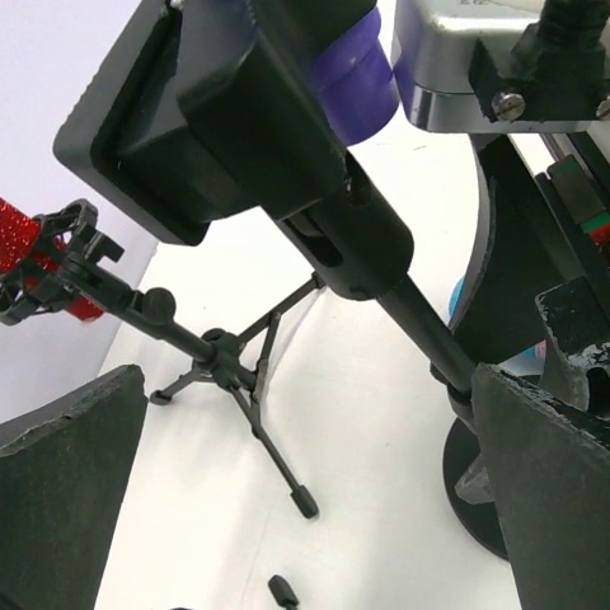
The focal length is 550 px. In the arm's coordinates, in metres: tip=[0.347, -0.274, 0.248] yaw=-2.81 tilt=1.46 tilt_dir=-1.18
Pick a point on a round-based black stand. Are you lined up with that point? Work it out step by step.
Round-based black stand: at (477, 515)
Going straight down, the gripper lands at: (503, 525)
Gap right in the picture: about -0.011 m
Gap up in the picture: about 0.005 m
Picture right, in the arm's axes = (cos(yaw), sin(yaw)) = (cos(-2.81), sin(-2.81)) = (-0.946, -0.326)
Picture up, in the arm's axes = (-sin(yaw), cos(yaw)) = (0.326, -0.946)
Move = gap right * picture right + gap up * picture up = -0.011 * (-0.946, -0.326) + 0.005 * (0.326, -0.946) = (0.012, -0.001) m
Goal = tip + move = (0.347, -0.274) + (0.012, -0.001) = (0.359, -0.275) m
Distance to move = sqrt(0.012^2 + (-0.001)^2) = 0.012 m
Lined up (within 0.02 m)? 0.012 < 0.02, so yes
